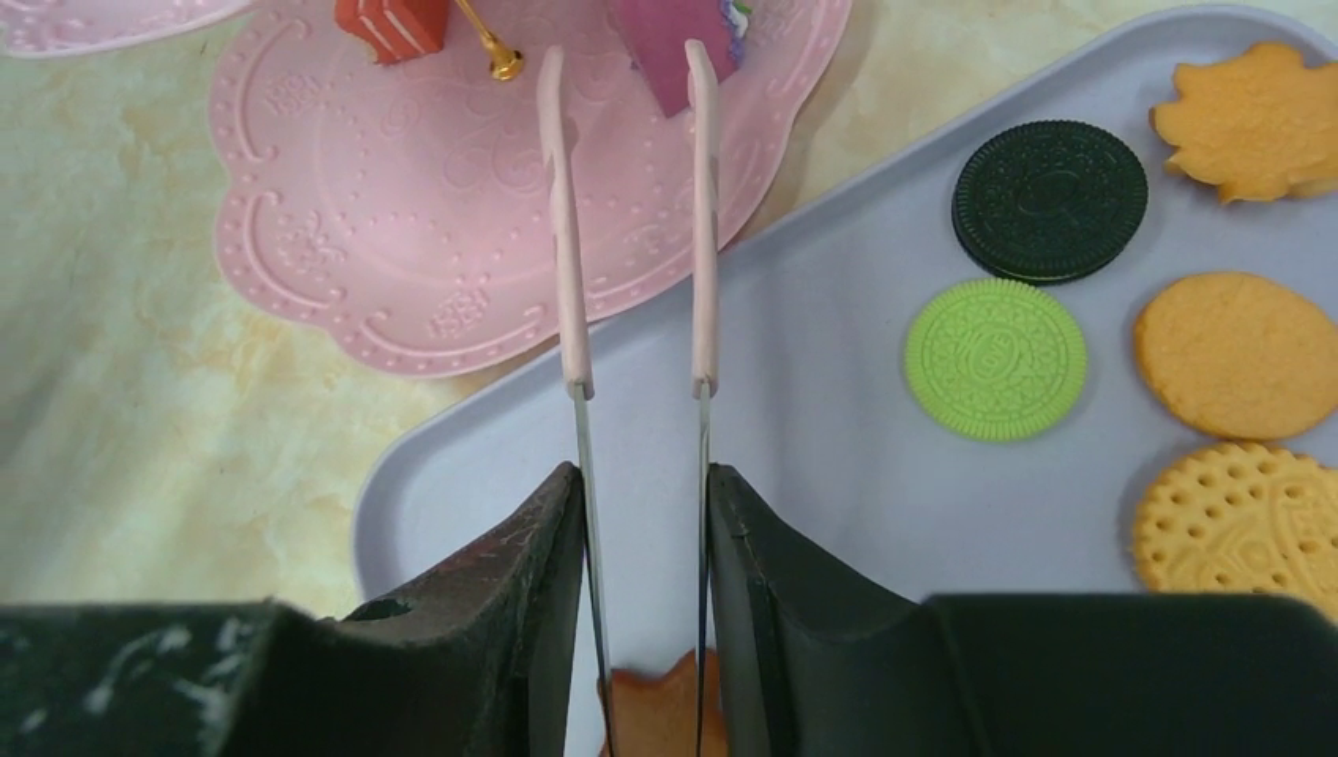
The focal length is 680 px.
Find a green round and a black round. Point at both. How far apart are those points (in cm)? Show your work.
Green round: at (997, 358), depth ≈ 17.8 cm
Black round: at (1051, 201), depth ≈ 18.1 cm
Gap in the image plane ≈ 4.5 cm
Depth gap = 18.1 − 17.8 = 0.3 cm
Distance = √(gap in the image plane² + depth gap²) = √(4.5² + 0.3²) = 4.5 cm
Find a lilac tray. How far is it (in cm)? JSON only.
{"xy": [788, 426], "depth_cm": 19.7}
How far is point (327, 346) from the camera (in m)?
0.26
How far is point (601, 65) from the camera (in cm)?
24.8
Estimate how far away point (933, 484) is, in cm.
18.1
